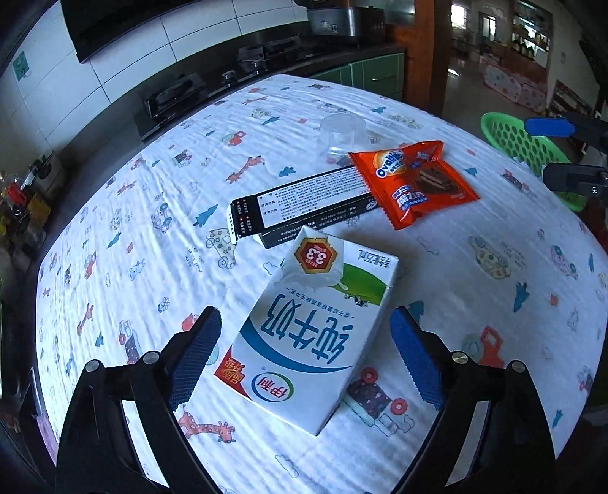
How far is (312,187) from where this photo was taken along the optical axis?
0.196 m

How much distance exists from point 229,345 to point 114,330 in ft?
0.474

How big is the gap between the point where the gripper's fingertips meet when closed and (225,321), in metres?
0.072

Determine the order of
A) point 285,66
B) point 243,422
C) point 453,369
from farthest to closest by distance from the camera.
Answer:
point 285,66 → point 243,422 → point 453,369

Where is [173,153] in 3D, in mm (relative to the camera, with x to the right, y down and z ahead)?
(-223, -155, 326)

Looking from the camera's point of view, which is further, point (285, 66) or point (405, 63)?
point (405, 63)

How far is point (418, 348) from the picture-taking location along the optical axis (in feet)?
0.257

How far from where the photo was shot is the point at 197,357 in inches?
3.20

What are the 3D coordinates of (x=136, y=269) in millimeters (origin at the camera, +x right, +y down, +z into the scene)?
(-185, 27, 206)

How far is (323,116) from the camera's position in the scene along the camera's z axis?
30.4 cm

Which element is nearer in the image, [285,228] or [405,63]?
[285,228]

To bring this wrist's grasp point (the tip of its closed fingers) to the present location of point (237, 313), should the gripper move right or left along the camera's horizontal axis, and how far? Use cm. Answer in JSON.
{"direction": "left", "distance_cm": 5.1}

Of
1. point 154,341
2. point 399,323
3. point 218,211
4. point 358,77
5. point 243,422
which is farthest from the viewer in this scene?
point 358,77

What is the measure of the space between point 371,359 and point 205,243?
173 mm

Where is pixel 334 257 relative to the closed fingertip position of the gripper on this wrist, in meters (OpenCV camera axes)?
(0.017, -0.028, 0.008)

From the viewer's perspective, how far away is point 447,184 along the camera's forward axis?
0.601ft

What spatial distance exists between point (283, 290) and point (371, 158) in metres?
0.137

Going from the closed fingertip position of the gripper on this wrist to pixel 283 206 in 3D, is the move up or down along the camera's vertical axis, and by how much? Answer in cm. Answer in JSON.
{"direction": "up", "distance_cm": 6.7}

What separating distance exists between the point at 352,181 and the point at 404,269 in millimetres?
86

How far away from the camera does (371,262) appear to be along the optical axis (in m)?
0.132

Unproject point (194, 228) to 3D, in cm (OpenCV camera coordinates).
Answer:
(-11.4, -1.8, 22.0)

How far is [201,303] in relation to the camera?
175 mm

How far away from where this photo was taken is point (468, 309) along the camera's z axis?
138mm

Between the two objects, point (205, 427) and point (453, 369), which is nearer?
point (453, 369)

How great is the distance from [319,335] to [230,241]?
0.416ft

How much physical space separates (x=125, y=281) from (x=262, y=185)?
0.187m

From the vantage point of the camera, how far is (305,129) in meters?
0.287
